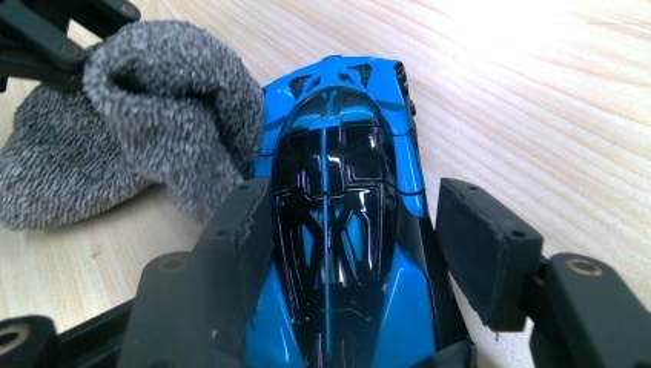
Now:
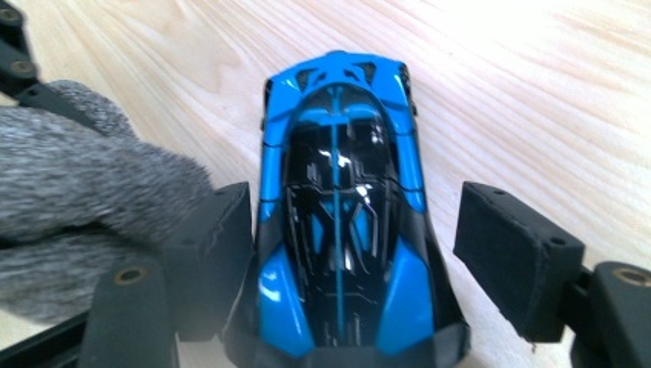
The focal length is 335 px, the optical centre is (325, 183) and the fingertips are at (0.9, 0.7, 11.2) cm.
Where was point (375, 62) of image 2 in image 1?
[371, 63]
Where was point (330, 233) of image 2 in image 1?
[320, 243]
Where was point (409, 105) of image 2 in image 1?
[406, 104]
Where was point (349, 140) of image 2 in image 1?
[340, 143]
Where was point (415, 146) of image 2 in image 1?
[413, 147]
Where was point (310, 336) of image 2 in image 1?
[299, 358]
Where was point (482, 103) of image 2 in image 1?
[490, 106]
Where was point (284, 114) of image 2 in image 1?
[278, 122]
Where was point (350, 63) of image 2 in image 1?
[346, 67]
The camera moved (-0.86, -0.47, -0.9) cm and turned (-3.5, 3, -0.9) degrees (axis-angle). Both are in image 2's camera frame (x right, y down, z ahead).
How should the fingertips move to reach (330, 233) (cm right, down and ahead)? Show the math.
In image 1: (320, 243)
Lens distortion: small
Corrected for the turn = (320, 243) rotated by (3.5, -3, 0.9) degrees = (302, 222)
Shift in x = 302 - 330 = -28 px
Pixels from centre = 302 - 325 = -23 px
Depth = (focal length × move right - pixels from centre × move ahead) / shift = (335 × (-0.86) - (-23) × (-0.9)) / (-28) = (-288.1 - 20.7) / (-28) = -308.8 / (-28) = 11.0 cm
Right of the camera = (x - centre x) × depth / focal length = (330 - 325) × 11.0 / 335 = 0.2 cm
Down from the camera = (y - centre y) × depth / focal length = (233 - 183) × 11.0 / 335 = 1.6 cm
Offset = (right, down, depth) - fingertips = (0.2, 1.6, 11.0) - (0.9, 0.7, 11.2) = (-0.7, 0.9, -0.2) cm
Between the fingers? yes
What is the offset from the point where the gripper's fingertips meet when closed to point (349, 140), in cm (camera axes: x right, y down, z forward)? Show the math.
In image 1: (340, 143)
Lens distortion: small
Corrected for the turn = (340, 143) rotated by (3.5, -3, 0.9) degrees = (323, 122)
Shift in x = 323 - 349 = -26 px
Pixels from centre = 323 - 325 = -2 px
Depth = (focal length × move right - pixels from centre × move ahead) / shift = (335 × (-0.86) - (-2) × (-0.9)) / (-26) = (-288.1 - 1.8) / (-26) = -289.9 / (-26) = 11.1 cm
Right of the camera = (x - centre x) × depth / focal length = (349 - 325) × 11.1 / 335 = 0.8 cm
Down from the camera = (y - centre y) × depth / focal length = (140 - 183) × 11.1 / 335 = -1.4 cm
Offset = (right, down, depth) - fingertips = (0.8, -1.4, 11.1) - (0.9, 0.7, 11.2) = (-0.1, -2.1, -0.1) cm
Between the fingers? no
